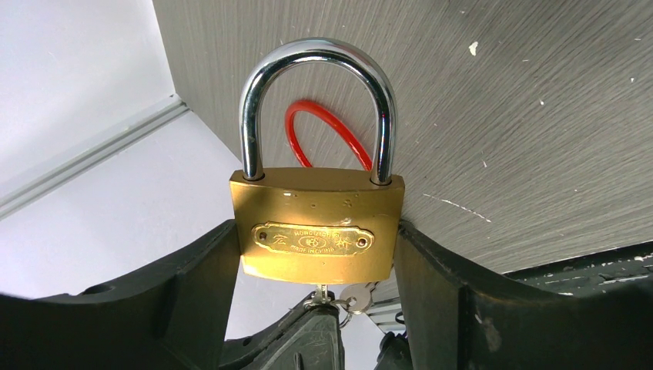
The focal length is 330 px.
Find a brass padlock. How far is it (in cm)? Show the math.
Location: (318, 215)
Endpoints: (242, 161), (391, 161)
Size in the image = 391 - 242 = 149 px
Real size ≈ 5.4 cm
Distance = focal length · real size / size in the image = 330 · 5.4 / 149 = 12.0 cm
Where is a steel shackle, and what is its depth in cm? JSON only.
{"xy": [306, 50], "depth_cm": 10.2}
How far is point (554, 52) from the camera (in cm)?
21.3
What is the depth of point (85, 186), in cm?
78.7
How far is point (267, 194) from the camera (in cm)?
12.5
